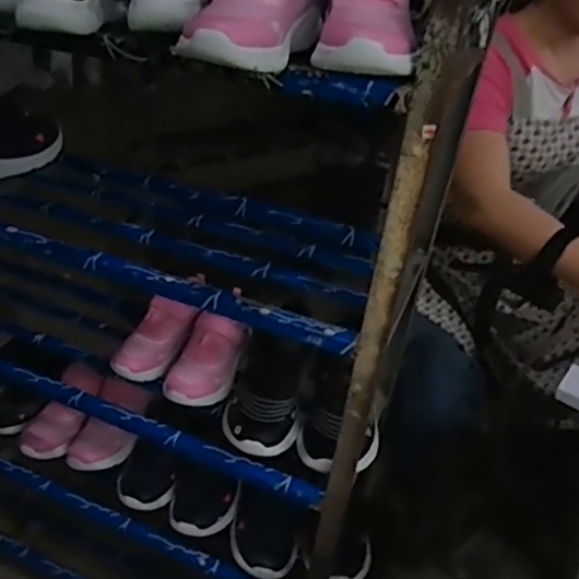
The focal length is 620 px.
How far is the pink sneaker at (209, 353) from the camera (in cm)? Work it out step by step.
Edges: (225, 316), (186, 406)
Physical size across the view ~ 14.0 cm
Size in pixels = sqrt((225 - 186)**2 + (406 - 316)**2) = 98 px
Distance from the camera = focal length * physical size / size in pixels = 620 * 14.0 / 98 = 88.6 cm
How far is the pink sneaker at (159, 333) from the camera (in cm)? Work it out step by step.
Edges: (180, 302), (128, 379)
Physical size across the view ~ 13.9 cm
Size in pixels = sqrt((180 - 128)**2 + (379 - 302)**2) = 93 px
Distance from the camera = focal length * physical size / size in pixels = 620 * 13.9 / 93 = 92.7 cm
